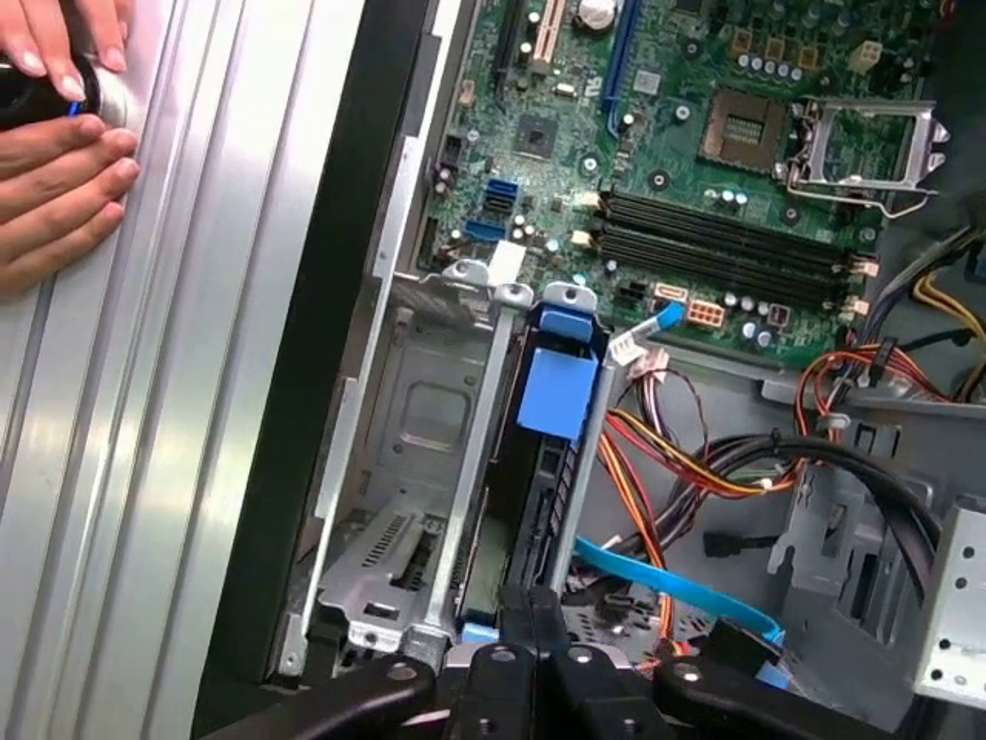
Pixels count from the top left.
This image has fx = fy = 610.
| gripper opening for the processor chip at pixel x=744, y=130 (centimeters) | 4.1 |
